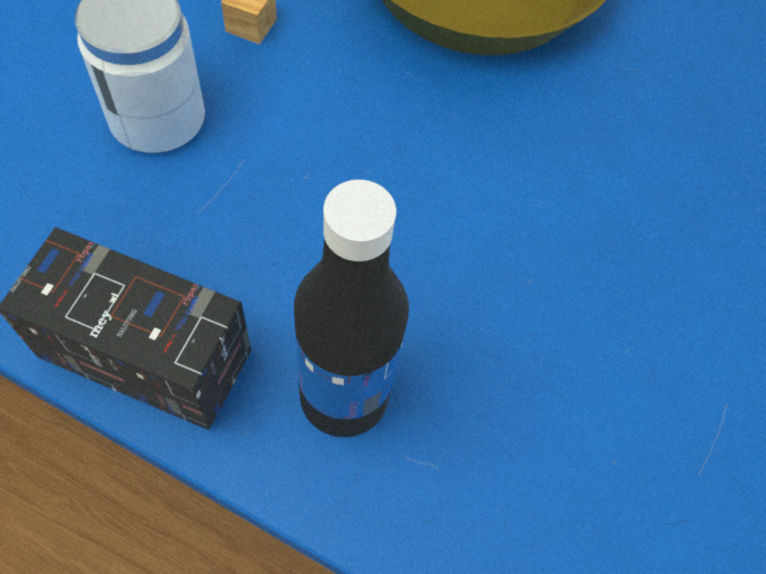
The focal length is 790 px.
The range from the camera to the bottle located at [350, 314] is 37.3 cm.
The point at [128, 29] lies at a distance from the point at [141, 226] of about 13.9 cm.
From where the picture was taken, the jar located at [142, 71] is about 52.7 cm away.
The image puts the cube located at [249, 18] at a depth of 64.5 cm.
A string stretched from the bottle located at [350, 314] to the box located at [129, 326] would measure 15.9 cm.
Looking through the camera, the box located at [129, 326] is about 46.0 cm away.
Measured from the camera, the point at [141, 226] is 57.9 cm away.
